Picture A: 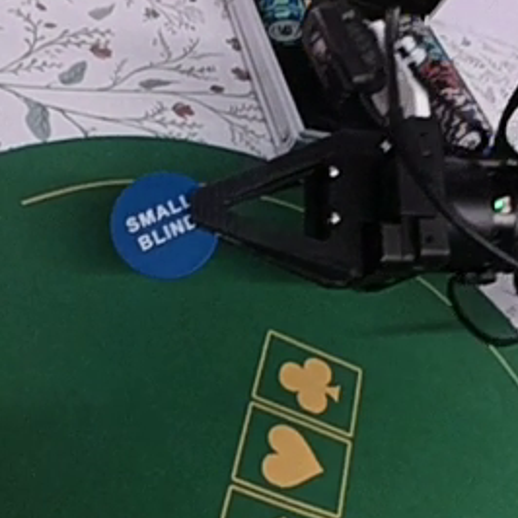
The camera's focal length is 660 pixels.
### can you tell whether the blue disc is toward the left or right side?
Left.

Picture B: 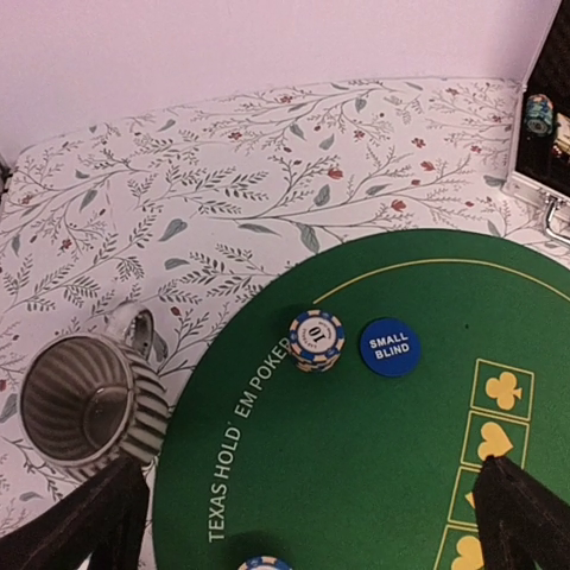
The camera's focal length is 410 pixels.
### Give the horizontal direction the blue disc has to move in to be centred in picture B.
Left.

